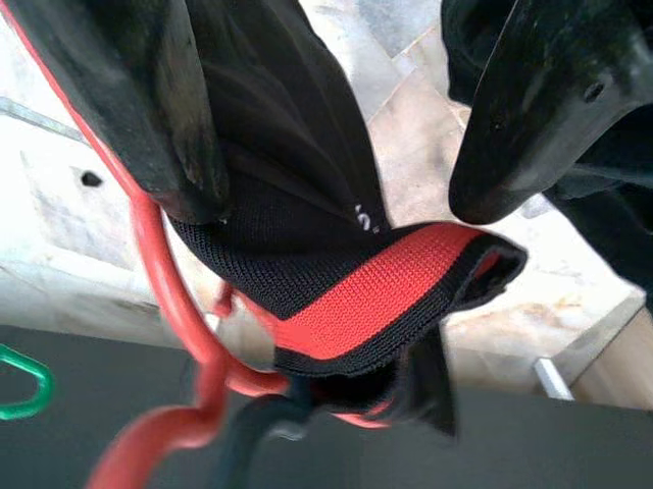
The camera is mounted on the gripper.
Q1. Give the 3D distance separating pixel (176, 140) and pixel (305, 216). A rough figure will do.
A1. 5 centimeters

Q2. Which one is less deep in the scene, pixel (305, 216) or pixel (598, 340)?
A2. pixel (305, 216)

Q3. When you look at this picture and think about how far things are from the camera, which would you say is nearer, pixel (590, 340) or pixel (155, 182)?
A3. pixel (155, 182)

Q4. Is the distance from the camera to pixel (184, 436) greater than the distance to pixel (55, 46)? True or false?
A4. true

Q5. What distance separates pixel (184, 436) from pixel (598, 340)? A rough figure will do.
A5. 138 centimeters

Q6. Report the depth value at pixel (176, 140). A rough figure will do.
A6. 7 centimeters

